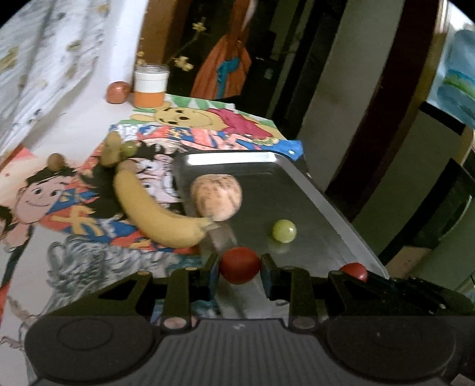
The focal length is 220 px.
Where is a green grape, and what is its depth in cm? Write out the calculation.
Pixel: (284, 229)
Opposite edges: (272, 231), (296, 231)
Size in pixels = 296 - 272 = 24 px
Actual size ~ 2.7 cm
Distance = focal length * actual size / size in pixels = 220 * 2.7 / 24 = 24.8 cm
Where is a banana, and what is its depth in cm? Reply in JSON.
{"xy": [172, 229], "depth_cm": 18.4}
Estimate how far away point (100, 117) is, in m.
0.38
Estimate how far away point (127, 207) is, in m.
0.20
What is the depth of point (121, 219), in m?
0.21
